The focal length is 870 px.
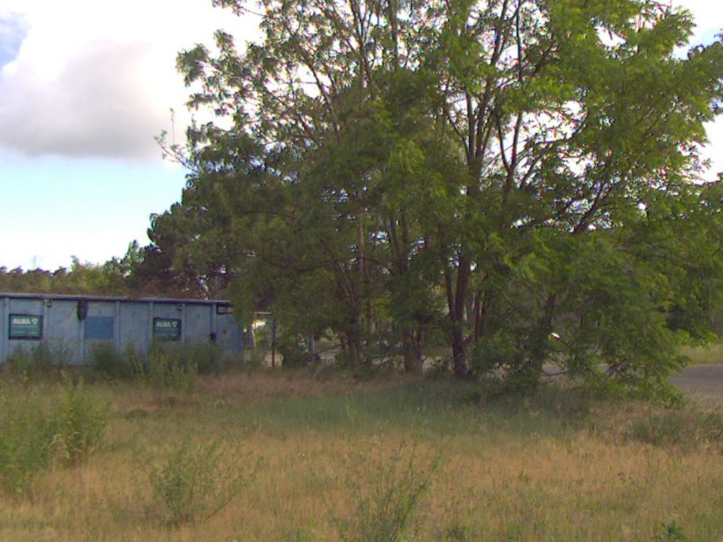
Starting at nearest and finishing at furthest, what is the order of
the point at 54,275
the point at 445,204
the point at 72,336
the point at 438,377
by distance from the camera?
the point at 445,204 < the point at 438,377 < the point at 72,336 < the point at 54,275

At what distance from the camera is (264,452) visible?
28.7 feet

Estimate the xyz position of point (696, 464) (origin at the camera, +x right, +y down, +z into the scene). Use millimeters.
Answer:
(3289, 1829, 8517)

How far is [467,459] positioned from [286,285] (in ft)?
31.1

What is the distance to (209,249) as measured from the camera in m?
15.0

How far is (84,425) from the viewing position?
28.0ft

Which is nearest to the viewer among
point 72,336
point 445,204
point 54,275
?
point 445,204

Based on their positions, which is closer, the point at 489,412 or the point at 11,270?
the point at 489,412

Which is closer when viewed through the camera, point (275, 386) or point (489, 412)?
point (489, 412)

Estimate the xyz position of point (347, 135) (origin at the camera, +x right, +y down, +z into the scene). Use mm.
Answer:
(-234, -2116, 14183)

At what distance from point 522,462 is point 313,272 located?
10.1m

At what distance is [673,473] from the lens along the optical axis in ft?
27.4

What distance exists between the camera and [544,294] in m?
13.1

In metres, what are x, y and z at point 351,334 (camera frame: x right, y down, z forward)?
(-0.19, 1.08, 15.19)

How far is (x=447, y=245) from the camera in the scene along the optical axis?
14159 millimetres

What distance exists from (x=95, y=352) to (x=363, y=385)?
20.1 feet

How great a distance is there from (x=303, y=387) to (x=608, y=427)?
4925 millimetres

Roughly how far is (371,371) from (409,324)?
2.14 meters

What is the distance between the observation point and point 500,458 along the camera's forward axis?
9.07 metres

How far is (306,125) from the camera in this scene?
18428 millimetres

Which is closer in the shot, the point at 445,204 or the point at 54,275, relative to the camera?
the point at 445,204

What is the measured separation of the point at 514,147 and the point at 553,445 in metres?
6.29

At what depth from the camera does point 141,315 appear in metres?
18.6
